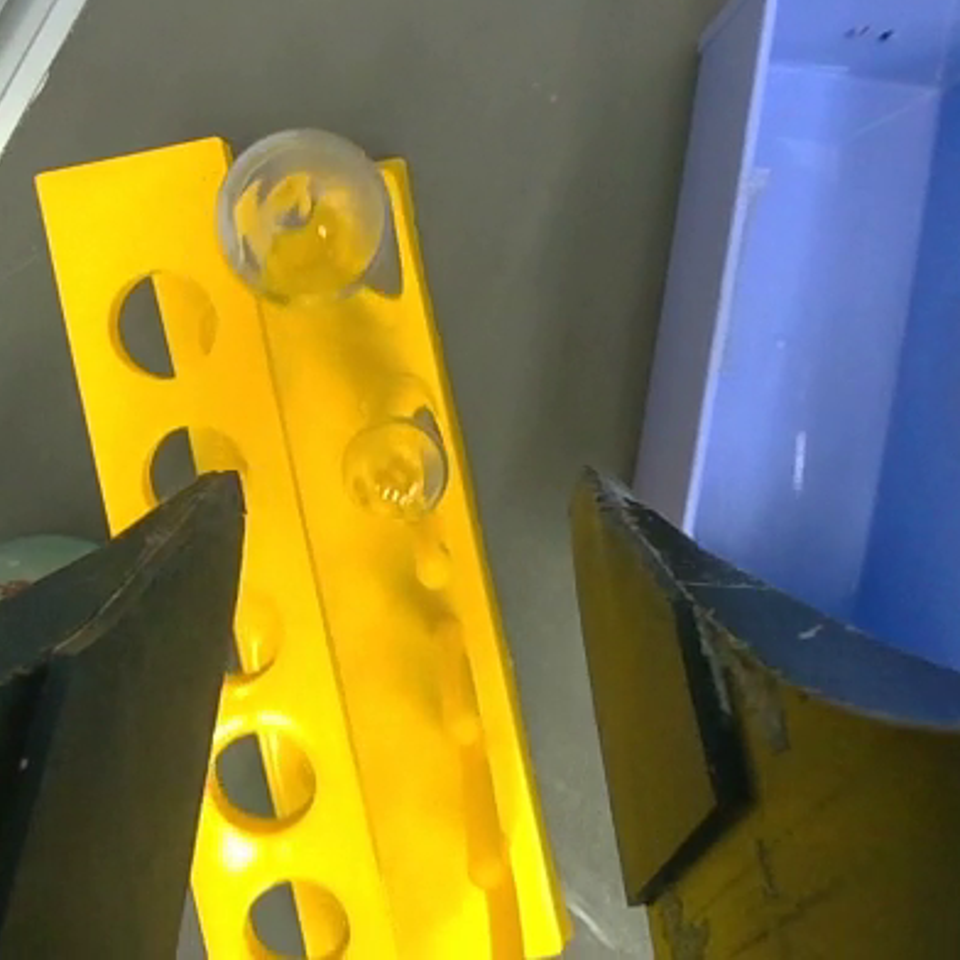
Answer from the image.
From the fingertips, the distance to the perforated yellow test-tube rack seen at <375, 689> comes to 5.3 in.
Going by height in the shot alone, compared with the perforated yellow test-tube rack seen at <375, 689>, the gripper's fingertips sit higher.
